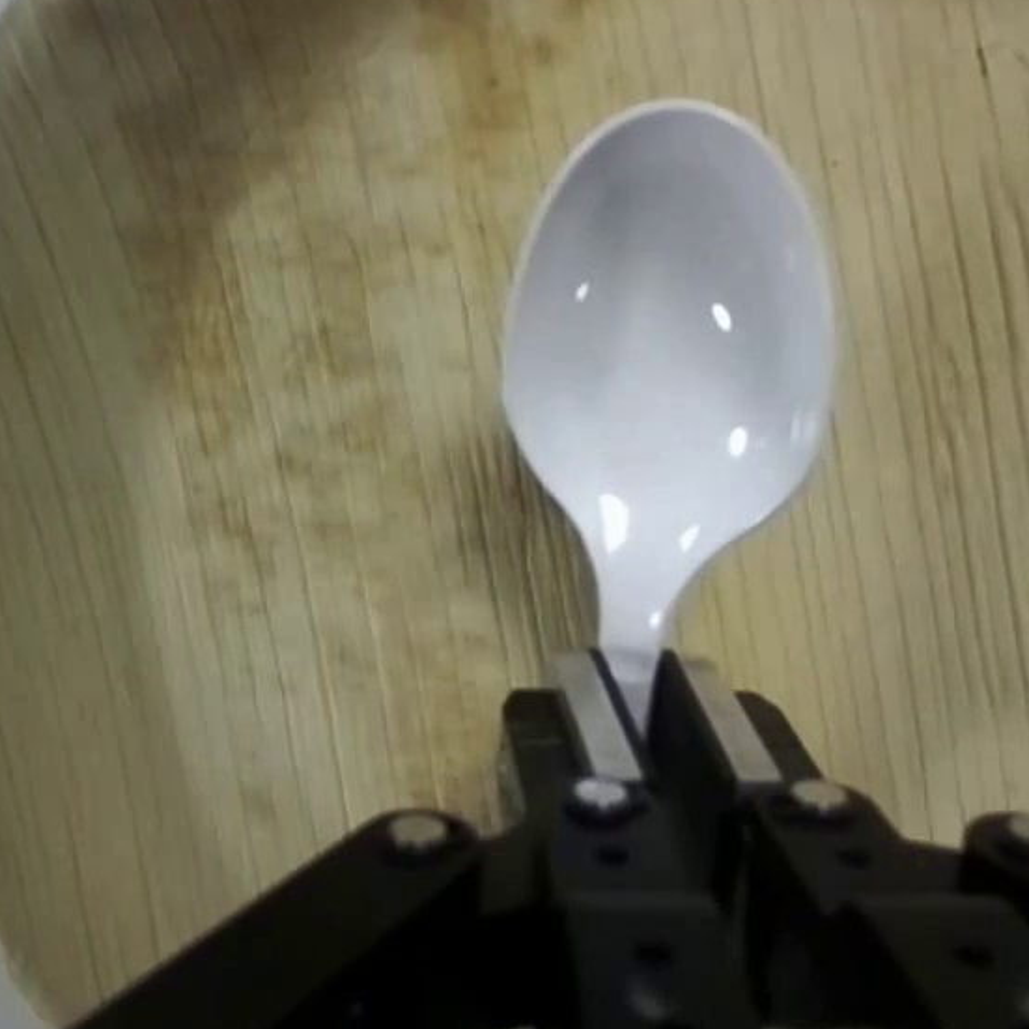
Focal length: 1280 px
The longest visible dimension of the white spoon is 0.07 m.
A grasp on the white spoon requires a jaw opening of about 0.04 m.
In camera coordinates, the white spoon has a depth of 0.17 m.
